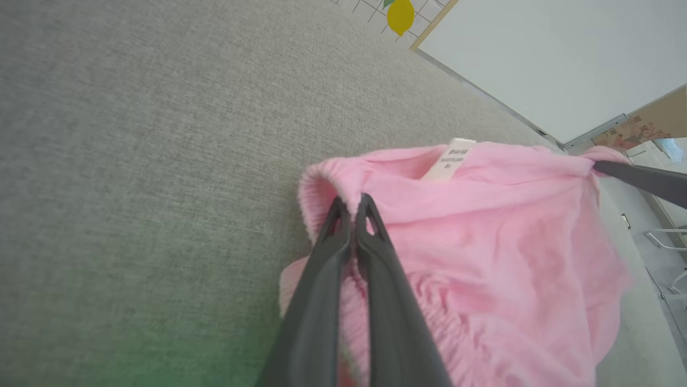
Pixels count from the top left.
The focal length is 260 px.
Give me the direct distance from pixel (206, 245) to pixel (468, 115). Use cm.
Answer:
25.1 cm
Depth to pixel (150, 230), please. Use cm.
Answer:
8.3 cm
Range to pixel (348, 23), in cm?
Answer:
21.3 cm
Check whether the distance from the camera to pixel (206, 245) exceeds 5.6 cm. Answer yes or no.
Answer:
yes
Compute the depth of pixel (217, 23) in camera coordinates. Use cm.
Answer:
13.6 cm
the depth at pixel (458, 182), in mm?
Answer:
167 mm
